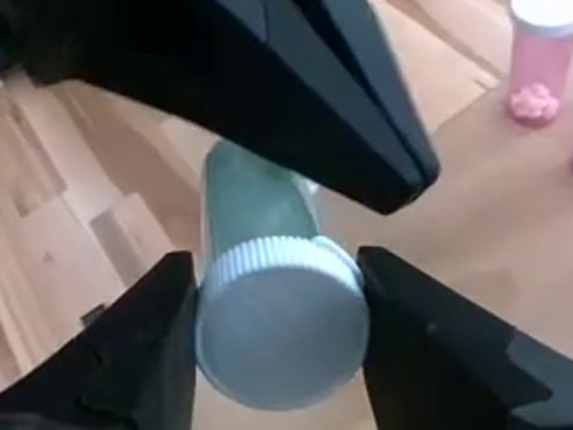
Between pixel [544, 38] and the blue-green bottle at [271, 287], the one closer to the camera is the blue-green bottle at [271, 287].
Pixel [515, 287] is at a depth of 26.7 cm.
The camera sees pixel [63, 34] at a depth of 12.6 cm.
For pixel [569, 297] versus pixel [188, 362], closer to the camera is pixel [188, 362].
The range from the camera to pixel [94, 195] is 51.5 cm.
